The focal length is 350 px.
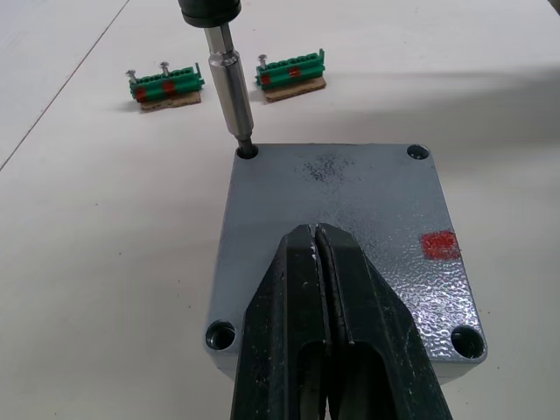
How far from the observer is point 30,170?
212 mm

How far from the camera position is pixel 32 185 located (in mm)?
204

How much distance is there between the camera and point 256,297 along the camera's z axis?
0.233 ft

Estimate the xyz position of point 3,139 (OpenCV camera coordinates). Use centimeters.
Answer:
(-18.8, -4.7, 23.0)

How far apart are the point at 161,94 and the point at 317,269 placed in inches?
8.19

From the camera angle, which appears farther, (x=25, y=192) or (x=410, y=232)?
(x=25, y=192)

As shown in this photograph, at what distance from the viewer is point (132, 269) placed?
0.546 ft

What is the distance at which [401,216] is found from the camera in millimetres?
110

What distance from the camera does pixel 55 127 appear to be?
0.772 ft

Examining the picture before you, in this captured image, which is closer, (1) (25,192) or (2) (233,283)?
(2) (233,283)

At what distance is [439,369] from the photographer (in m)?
0.087

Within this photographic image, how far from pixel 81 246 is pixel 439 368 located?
17.1cm

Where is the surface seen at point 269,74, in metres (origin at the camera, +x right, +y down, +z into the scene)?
(-0.008, -0.092, 0.235)

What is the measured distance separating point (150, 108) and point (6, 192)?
0.101 metres

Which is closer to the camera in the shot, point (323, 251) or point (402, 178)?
point (323, 251)

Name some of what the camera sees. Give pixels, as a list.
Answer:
- lid (351, 227)

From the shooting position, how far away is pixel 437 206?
0.111 meters
